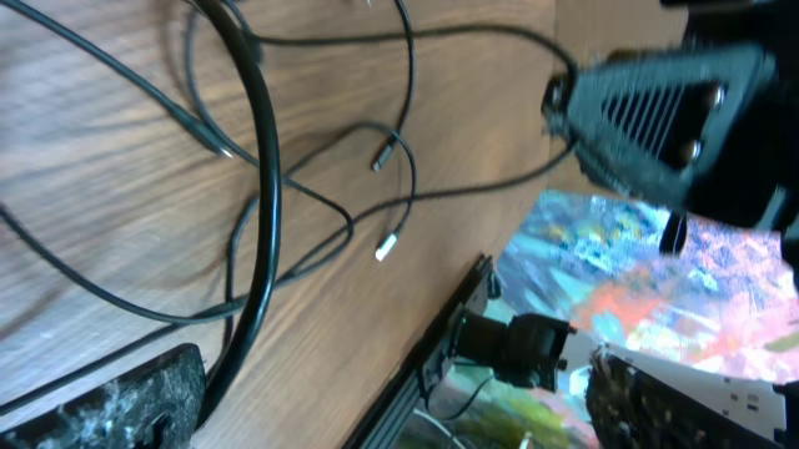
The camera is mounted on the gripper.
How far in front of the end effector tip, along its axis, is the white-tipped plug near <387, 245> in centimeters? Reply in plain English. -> About 29.1 centimetres along the axis.
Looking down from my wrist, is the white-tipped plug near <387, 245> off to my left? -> Yes.
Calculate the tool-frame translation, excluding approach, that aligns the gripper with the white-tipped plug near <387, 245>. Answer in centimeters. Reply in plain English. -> You'd move 1.3 centimetres left and 12.8 centimetres down.
